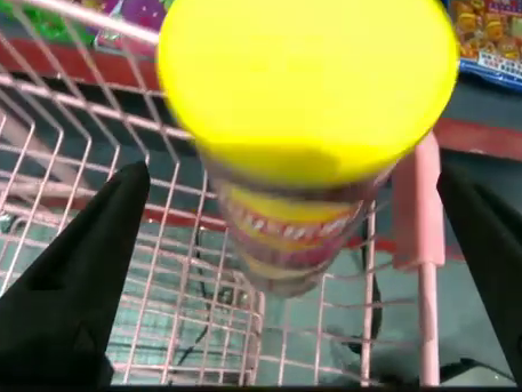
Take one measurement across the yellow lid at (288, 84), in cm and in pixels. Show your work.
Physical span ≈ 6.7 cm
Endpoints: (161, 84), (454, 84)
Span in pixels = 454 - 161 = 293 px
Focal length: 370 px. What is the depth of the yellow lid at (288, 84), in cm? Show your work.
Distance = focal length × physical span / span in pixels = 370 × 6.7 / 293 = 8.5 cm
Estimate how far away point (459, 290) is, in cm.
95.4
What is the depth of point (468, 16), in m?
0.495
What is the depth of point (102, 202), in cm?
10.4
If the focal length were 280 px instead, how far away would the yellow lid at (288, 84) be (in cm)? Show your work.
Distance = focal length × physical span / span in pixels = 280 × 6.7 / 293 = 6.4 cm
